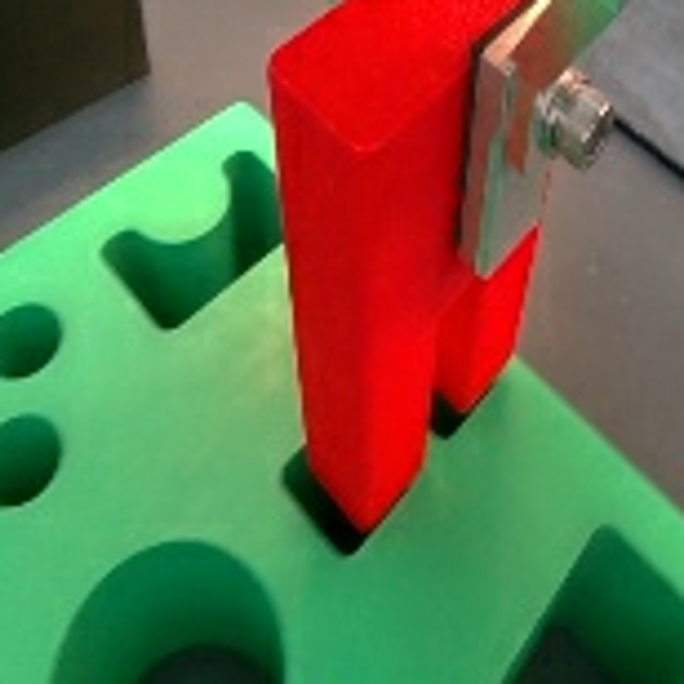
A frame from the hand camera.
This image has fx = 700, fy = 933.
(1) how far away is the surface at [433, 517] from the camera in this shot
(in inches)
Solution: Approximately 7in.
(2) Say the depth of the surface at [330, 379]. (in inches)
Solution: About 6in.
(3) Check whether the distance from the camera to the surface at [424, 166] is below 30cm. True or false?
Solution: true
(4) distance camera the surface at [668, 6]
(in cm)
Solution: I'd say 34cm.
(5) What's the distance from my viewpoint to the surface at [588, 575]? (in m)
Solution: I'd say 0.20m.
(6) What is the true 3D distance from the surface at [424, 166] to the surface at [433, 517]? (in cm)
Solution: Best guess: 9cm.
